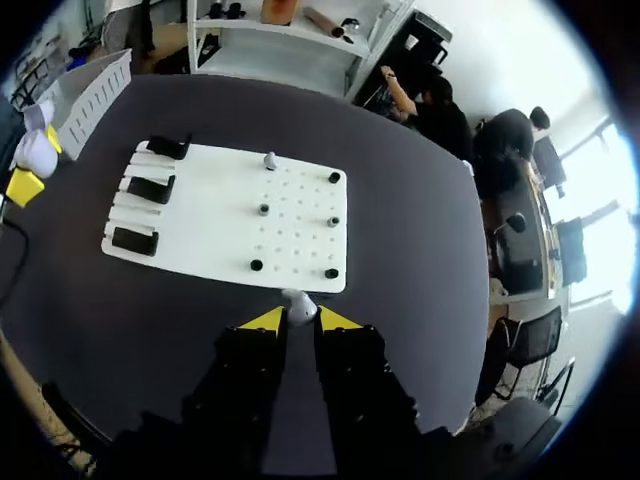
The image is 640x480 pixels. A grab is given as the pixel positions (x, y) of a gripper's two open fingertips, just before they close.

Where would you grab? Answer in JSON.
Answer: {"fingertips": [[164, 166], [177, 139]]}

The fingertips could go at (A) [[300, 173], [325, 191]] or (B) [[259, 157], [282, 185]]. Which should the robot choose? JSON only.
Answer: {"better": "B", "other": "misses"}

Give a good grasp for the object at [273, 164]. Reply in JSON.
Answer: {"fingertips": [[256, 164], [281, 180]]}

